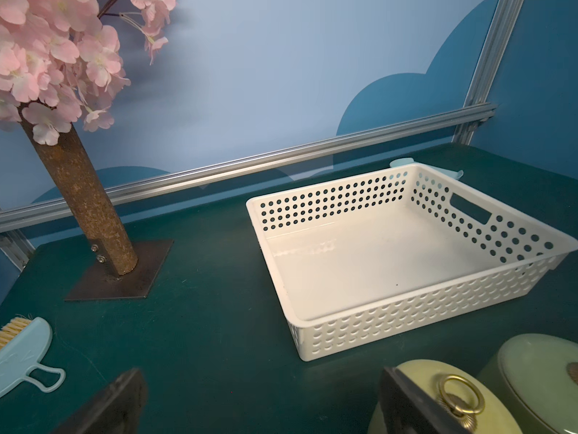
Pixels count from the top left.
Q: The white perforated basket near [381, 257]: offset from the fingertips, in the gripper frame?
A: Right: 7.3in, down: 4.5in, forward: 10.3in
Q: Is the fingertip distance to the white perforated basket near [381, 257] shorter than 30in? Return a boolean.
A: True
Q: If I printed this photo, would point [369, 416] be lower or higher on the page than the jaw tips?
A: Lower
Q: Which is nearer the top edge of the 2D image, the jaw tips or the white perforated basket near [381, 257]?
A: The white perforated basket near [381, 257]
